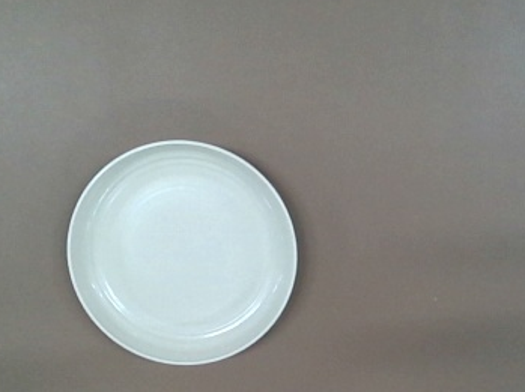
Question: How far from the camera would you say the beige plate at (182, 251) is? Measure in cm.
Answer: 52.0 cm

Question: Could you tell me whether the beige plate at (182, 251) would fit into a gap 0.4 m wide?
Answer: yes

